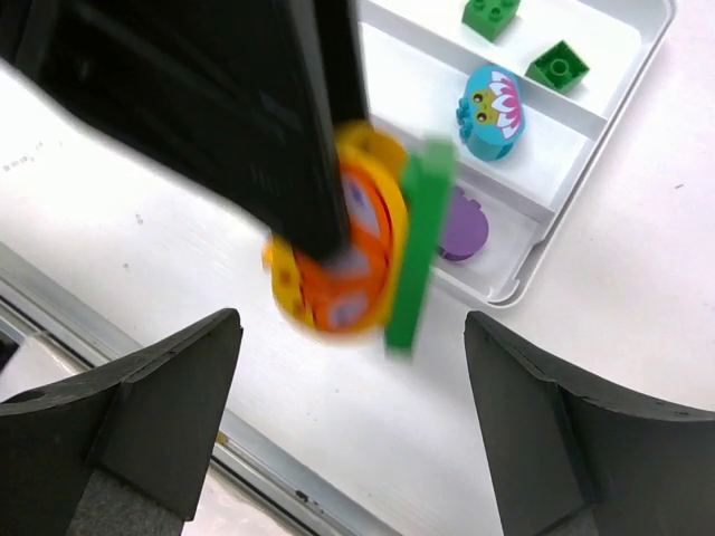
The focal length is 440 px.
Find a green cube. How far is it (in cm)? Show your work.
Pixel: (560, 69)
Edge pixels: (542, 84), (575, 53)
Apparent size = √((575 − 542)² + (84 − 53)²) = 45 px
Real size ≈ 3.6 cm
Distance from the camera = focal length × real size ÷ apparent size = 440 × 3.6 ÷ 45 = 35.2 cm
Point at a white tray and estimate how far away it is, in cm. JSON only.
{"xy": [422, 55], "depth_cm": 36.5}
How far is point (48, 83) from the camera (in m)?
0.09
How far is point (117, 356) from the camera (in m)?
0.35
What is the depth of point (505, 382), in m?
0.10
